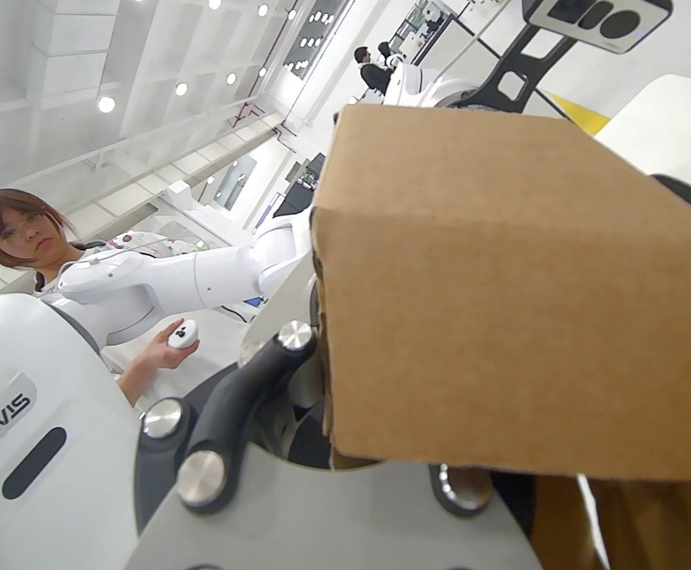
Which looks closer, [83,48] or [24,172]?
[83,48]

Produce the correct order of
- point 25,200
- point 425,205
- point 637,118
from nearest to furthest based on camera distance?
point 425,205, point 637,118, point 25,200

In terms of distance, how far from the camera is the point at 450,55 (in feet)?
4.118

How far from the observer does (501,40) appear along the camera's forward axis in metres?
2.763

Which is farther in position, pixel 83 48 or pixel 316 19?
pixel 316 19

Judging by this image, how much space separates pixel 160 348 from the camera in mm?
839

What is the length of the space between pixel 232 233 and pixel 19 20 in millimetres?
3501

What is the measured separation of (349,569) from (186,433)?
1.57 inches

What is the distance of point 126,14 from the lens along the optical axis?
12.231ft

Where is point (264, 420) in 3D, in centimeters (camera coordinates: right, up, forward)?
(-1.7, -2.8, 7.8)

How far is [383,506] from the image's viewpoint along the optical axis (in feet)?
0.195

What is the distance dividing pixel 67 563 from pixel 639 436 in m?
0.493

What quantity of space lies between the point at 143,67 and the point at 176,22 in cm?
74.8

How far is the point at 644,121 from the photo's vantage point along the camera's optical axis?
0.387 meters

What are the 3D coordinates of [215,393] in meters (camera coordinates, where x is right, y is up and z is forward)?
(-0.028, -0.023, 0.076)

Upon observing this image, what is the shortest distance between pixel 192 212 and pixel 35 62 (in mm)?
2653

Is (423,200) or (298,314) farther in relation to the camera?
(298,314)

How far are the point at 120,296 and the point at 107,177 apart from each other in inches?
233.87

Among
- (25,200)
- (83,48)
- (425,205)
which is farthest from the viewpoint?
(83,48)

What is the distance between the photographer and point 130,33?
12.618ft

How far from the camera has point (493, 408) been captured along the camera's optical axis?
58 millimetres

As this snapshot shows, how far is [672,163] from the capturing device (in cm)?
33.0

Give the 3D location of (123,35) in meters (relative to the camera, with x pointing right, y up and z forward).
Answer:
(-2.858, 3.142, 3.866)
